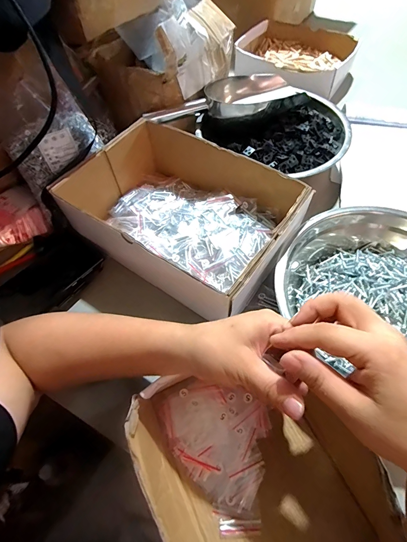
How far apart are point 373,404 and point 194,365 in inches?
5.34

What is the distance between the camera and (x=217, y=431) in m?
0.316

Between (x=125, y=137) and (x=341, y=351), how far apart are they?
0.417 m

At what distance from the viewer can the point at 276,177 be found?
0.401 metres

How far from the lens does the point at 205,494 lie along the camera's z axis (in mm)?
296

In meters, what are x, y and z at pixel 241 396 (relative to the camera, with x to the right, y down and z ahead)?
(0.042, 0.139, 0.331)

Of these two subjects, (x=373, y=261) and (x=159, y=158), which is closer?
(x=373, y=261)

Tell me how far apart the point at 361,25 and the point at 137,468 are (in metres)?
1.115

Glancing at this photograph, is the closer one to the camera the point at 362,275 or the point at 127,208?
the point at 362,275

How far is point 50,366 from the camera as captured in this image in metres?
0.293

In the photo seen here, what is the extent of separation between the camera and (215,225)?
16.34 inches

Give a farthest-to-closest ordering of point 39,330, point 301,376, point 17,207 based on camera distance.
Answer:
point 17,207 → point 39,330 → point 301,376

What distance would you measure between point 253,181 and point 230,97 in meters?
0.198

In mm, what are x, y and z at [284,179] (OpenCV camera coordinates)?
(107, -121, 395)

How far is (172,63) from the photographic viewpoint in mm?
432

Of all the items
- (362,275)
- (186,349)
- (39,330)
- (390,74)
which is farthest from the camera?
(390,74)

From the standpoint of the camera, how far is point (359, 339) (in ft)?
0.646

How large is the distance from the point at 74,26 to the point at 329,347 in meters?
0.579

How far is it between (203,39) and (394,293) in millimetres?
463

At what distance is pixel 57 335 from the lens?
11.86 inches

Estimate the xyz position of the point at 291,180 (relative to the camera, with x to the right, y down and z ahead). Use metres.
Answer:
(0.115, -0.118, 0.390)

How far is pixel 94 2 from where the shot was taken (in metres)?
0.496

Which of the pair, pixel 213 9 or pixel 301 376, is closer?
pixel 301 376
